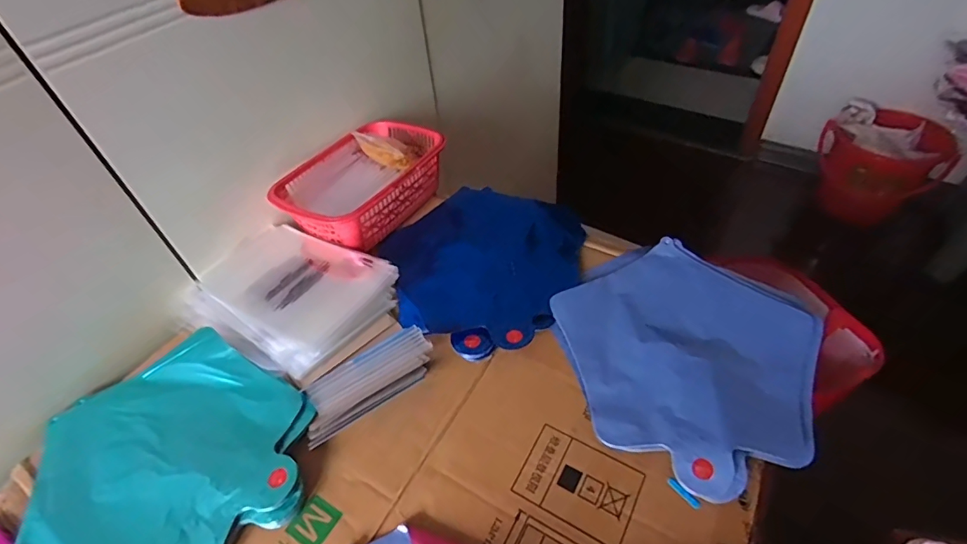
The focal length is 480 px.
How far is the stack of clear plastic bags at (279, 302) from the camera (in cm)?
54.3
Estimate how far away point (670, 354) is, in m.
0.45
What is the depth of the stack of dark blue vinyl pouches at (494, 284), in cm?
57.1
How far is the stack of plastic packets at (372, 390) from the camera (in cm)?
45.2
